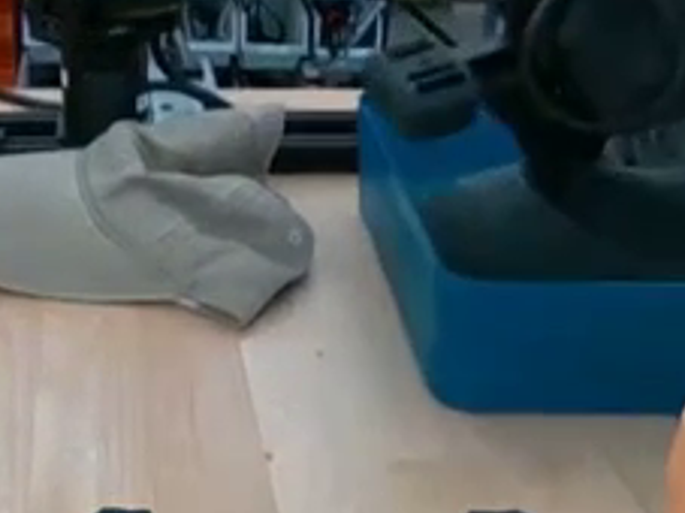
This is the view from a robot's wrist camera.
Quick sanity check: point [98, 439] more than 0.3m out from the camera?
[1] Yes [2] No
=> [1]
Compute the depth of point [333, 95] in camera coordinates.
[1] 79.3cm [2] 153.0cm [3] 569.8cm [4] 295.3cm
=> [1]
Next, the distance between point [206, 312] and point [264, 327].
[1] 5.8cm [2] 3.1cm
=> [2]
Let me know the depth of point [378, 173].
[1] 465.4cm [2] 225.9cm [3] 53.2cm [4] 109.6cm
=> [3]
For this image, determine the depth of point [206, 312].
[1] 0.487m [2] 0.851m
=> [1]
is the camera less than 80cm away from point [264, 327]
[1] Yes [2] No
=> [1]
